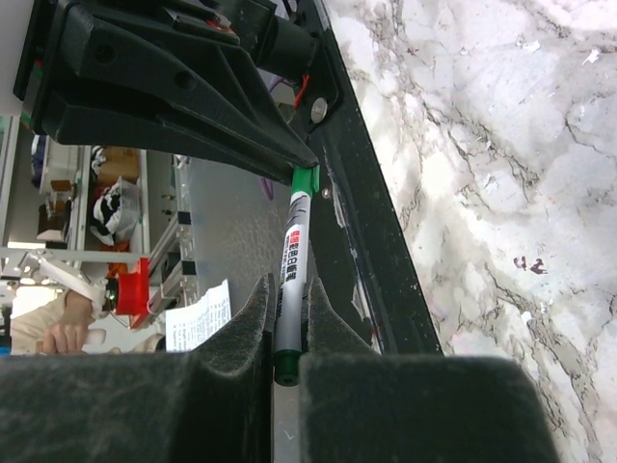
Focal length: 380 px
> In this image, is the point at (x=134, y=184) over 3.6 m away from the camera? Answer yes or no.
No
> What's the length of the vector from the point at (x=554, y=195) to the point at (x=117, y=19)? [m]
0.254 m
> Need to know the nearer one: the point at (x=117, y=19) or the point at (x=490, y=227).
The point at (x=117, y=19)
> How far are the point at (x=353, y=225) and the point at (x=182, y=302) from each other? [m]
0.591 m
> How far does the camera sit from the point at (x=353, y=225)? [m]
0.392 m
